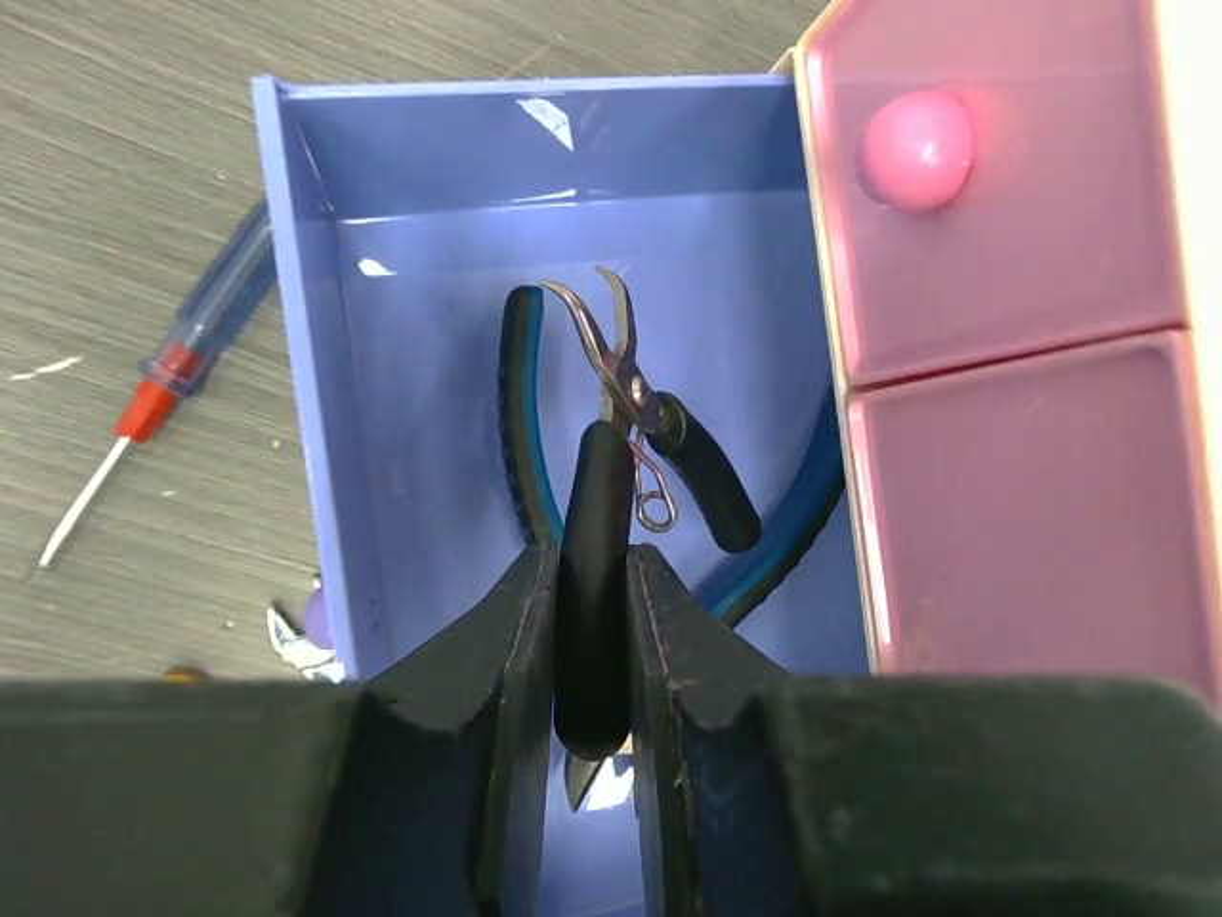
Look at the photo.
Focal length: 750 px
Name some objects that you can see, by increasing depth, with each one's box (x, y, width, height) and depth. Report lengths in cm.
pink plastic tray: [792, 0, 430, 697], 11.6 cm
pink ball: [859, 90, 115, 122], 12.1 cm
small metal scissors: [538, 266, 140, 267], 15.1 cm
blue plastic bin: [254, 75, 613, 842], 21.7 cm
red and blue screwdriver: [32, 203, 243, 370], 26.8 cm

